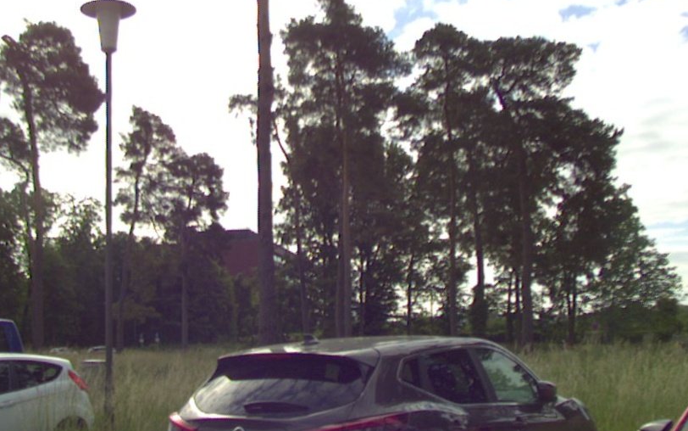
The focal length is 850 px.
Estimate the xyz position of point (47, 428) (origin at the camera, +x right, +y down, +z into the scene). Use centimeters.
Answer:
(-367, 254, 990)

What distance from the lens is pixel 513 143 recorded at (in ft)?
160

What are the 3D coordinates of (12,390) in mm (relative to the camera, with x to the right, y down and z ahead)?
(-4465, 2263, 10779)

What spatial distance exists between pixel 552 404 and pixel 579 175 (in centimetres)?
4484

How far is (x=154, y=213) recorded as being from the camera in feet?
234

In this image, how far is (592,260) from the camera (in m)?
48.4

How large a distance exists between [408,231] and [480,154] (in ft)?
53.9

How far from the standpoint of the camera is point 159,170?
249 feet

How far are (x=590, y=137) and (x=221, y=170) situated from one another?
3381 centimetres

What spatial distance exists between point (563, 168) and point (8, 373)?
153 ft

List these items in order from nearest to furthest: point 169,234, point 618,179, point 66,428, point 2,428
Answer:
1. point 66,428
2. point 2,428
3. point 618,179
4. point 169,234

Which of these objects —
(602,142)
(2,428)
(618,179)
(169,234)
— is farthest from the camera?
(169,234)

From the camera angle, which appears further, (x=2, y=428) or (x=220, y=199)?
(x=220, y=199)

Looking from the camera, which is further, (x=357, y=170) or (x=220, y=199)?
(x=220, y=199)

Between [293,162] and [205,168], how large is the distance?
23222mm

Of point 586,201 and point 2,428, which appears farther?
point 586,201

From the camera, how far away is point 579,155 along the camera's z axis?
50.8 metres

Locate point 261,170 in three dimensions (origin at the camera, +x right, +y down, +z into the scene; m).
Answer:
(-2.15, -1.13, 21.95)

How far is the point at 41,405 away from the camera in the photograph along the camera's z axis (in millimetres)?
8147

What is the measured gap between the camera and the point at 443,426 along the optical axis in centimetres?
487

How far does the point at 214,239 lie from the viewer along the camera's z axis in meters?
67.4

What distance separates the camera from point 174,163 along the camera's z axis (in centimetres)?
7176

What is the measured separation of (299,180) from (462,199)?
45.6 feet
